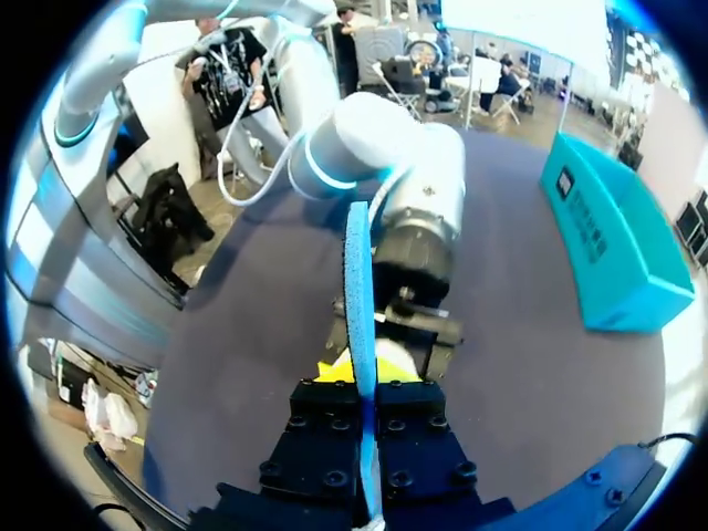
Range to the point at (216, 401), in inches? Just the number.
8.8
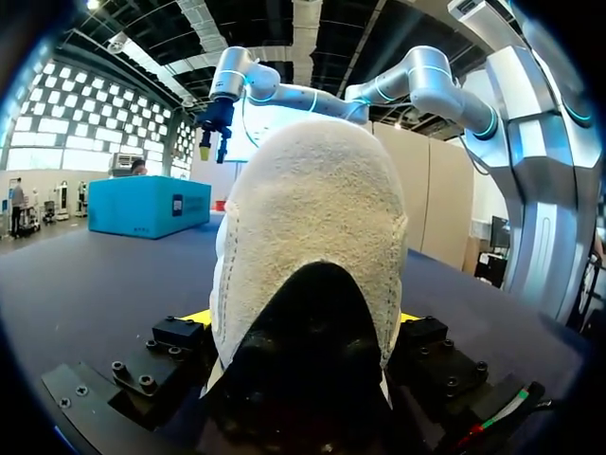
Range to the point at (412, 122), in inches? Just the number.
162.3
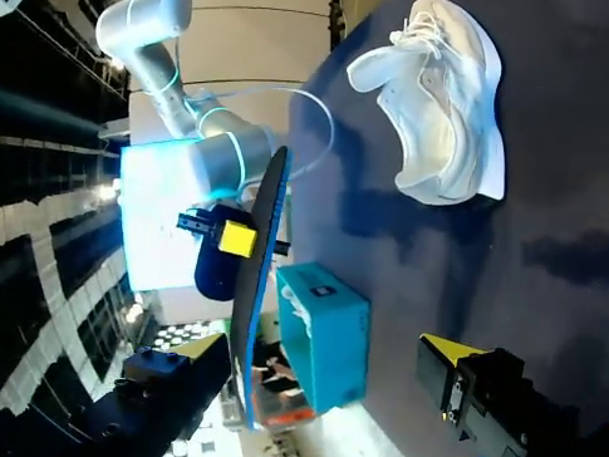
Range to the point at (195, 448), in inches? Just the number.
186.6
